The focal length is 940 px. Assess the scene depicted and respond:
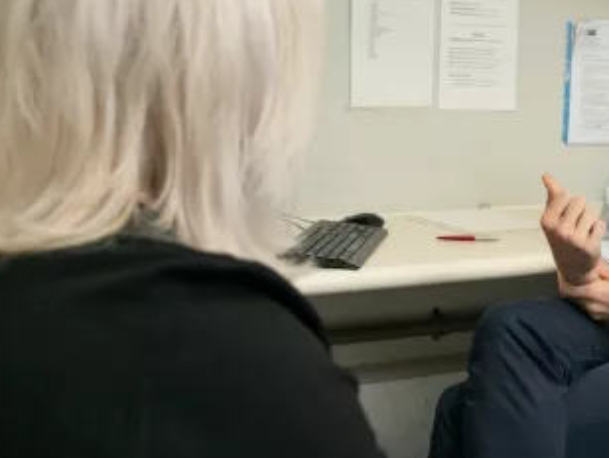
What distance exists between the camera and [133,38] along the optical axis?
71cm

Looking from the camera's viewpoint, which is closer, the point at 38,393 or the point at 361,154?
the point at 38,393

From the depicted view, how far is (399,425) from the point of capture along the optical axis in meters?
2.34

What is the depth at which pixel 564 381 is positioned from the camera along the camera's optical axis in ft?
4.97

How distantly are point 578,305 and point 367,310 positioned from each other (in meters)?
0.78

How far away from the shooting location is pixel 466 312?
2.44 meters

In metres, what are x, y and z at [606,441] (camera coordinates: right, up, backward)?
(0.47, -0.33, -1.46)

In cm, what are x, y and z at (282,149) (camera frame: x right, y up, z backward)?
(-2, 7, -78)

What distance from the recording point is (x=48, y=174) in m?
0.74

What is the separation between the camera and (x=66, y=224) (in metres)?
0.70

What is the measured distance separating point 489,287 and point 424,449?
17.6 inches

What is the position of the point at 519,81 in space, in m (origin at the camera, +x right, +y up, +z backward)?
(0.56, 0.38, -2.41)

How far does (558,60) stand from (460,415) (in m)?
1.26

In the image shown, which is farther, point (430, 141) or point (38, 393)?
point (430, 141)

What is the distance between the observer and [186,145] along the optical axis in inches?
28.6

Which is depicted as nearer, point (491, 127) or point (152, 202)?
point (152, 202)

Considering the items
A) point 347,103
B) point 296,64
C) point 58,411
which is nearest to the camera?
point 58,411

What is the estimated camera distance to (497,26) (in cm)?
235

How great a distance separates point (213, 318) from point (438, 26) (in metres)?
1.78

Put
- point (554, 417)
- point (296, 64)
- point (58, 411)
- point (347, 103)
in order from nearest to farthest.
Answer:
point (58, 411), point (296, 64), point (554, 417), point (347, 103)

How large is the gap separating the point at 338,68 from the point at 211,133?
1528 millimetres

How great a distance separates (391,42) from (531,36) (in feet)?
1.35

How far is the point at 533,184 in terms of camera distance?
8.11 feet
